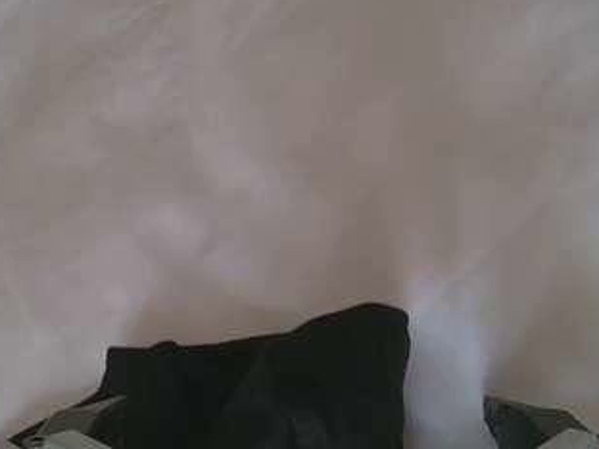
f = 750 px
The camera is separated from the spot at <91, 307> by 34 centimeters.
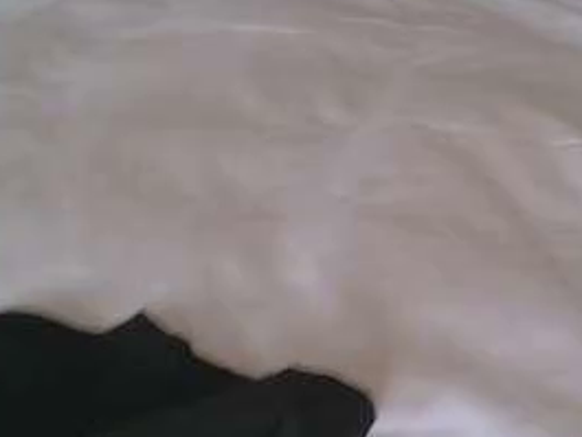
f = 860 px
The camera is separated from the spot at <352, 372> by 39 centimeters.
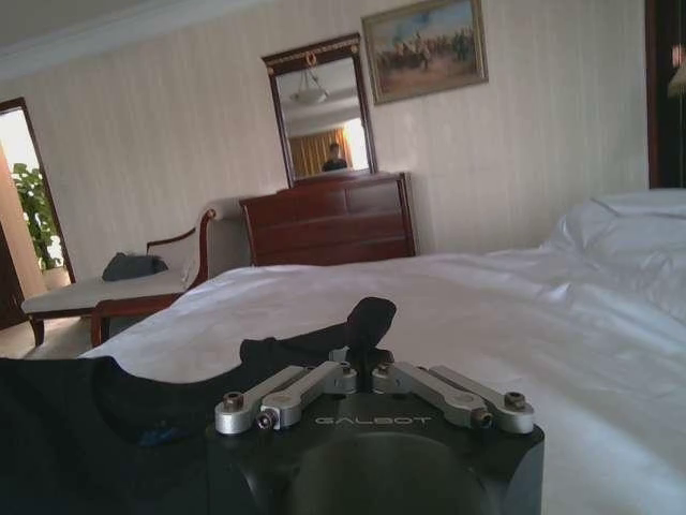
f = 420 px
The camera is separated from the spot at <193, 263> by 290 centimeters.
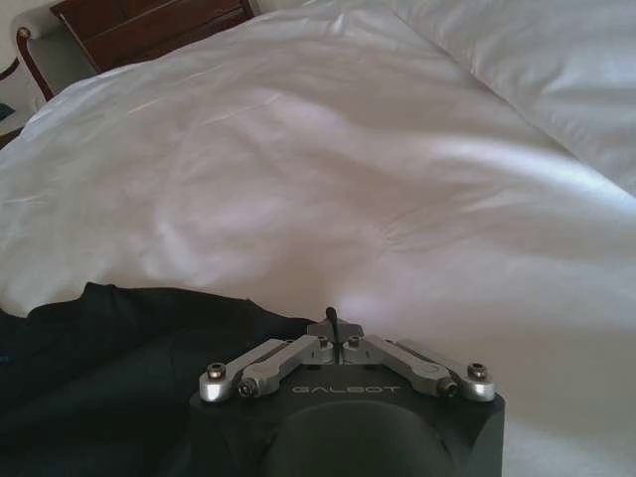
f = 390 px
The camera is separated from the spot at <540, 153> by 30 centimeters.
